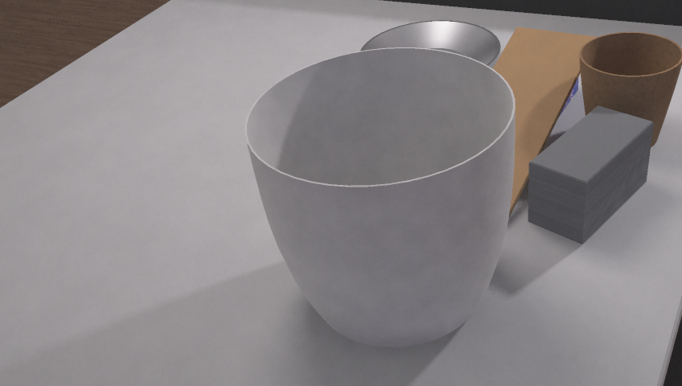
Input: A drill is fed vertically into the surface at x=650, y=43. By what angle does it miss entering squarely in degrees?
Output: 84°
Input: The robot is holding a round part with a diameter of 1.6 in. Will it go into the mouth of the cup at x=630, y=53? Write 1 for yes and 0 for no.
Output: 1
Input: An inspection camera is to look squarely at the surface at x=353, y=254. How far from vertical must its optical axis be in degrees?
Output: 87°
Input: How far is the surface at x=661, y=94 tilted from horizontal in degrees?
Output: 82°
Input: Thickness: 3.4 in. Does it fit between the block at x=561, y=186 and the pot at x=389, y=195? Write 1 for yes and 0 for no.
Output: 0
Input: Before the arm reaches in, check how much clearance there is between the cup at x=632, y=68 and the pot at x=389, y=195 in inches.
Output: 6.2 in
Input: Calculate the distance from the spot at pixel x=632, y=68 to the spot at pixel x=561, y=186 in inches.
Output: 8.1 in
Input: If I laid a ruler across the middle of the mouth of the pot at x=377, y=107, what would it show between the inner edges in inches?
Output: 7.1 in
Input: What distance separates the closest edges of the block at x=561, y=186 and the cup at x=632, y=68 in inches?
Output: 0.6 in
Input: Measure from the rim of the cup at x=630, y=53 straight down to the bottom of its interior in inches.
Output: 3.4 in
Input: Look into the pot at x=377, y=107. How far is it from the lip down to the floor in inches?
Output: 6.2 in
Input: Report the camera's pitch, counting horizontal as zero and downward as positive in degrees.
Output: 36°
